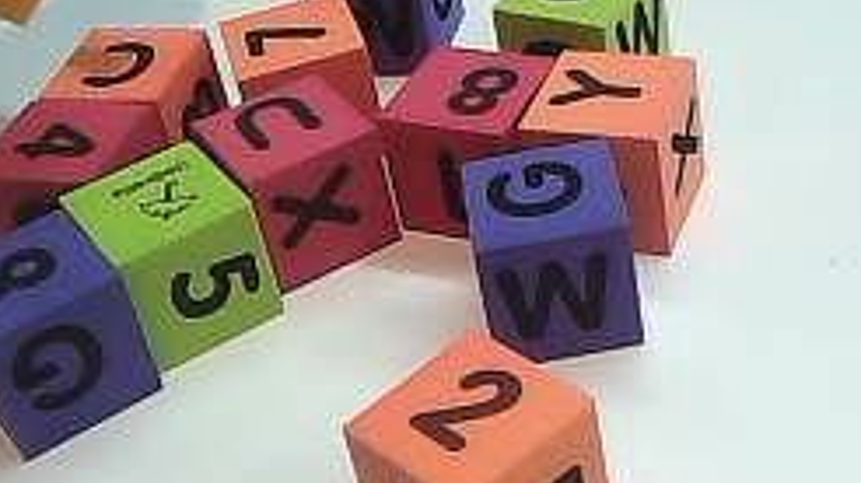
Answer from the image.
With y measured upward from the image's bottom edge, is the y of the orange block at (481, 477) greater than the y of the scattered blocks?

No.

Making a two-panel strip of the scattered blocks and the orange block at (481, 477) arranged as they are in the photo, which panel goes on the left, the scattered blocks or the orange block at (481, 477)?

The scattered blocks.

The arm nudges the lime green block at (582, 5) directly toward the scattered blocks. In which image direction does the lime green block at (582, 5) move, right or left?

Left.

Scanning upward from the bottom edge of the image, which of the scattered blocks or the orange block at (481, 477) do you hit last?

The scattered blocks.

